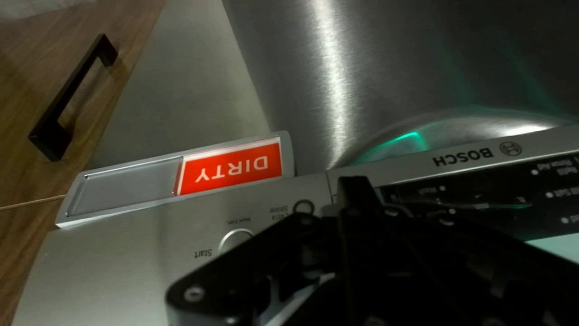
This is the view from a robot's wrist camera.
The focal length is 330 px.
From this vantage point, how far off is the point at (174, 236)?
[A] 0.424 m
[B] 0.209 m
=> B
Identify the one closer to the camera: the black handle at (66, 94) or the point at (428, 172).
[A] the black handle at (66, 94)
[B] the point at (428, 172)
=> B
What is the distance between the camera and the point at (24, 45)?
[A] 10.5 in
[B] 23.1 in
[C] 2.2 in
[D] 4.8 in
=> B
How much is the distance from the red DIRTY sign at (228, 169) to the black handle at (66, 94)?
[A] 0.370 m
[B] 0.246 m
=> B
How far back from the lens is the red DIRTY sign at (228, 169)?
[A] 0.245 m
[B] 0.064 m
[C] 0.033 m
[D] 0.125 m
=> A
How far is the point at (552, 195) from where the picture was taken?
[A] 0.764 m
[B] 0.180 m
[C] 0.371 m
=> B
